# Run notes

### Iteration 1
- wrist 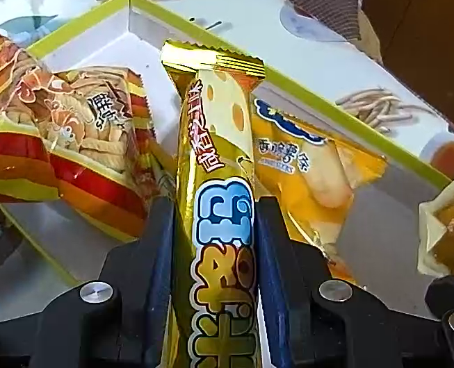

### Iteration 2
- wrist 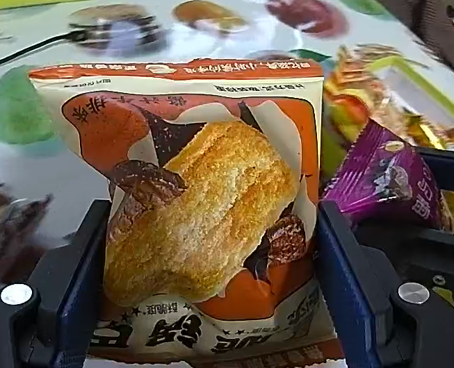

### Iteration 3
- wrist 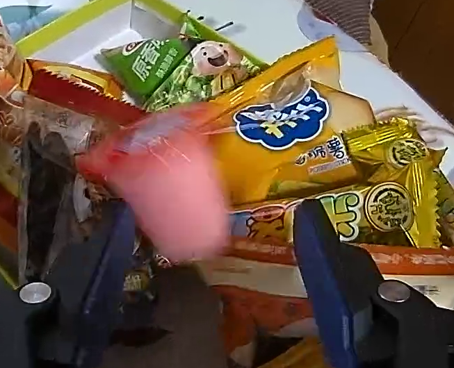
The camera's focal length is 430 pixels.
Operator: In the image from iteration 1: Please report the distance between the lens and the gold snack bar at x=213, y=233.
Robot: 4.3 inches.
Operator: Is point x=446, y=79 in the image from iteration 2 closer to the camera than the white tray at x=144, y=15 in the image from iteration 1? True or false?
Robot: False.
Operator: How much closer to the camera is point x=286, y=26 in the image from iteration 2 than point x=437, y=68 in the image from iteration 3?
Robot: 17.0 inches.
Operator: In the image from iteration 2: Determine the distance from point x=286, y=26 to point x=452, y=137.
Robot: 9.0 inches.
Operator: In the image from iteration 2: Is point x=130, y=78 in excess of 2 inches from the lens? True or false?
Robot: True.
